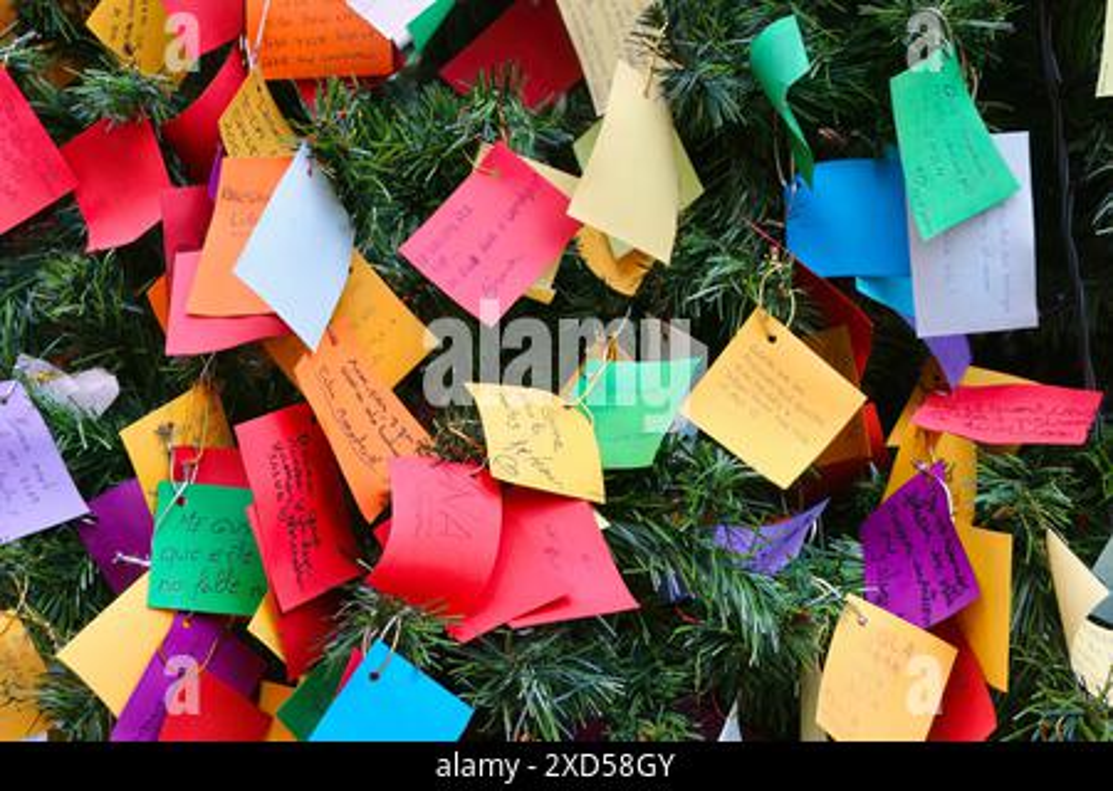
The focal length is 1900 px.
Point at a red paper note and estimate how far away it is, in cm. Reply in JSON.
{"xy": [298, 505], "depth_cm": 94.5}
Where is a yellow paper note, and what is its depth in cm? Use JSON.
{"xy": [634, 171], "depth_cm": 96.5}
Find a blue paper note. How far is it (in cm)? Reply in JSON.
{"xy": [300, 250], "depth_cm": 94.4}
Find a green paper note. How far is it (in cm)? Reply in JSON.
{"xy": [946, 147], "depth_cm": 97.9}
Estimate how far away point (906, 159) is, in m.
0.978
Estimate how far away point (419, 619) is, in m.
0.892
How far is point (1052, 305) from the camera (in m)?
1.074
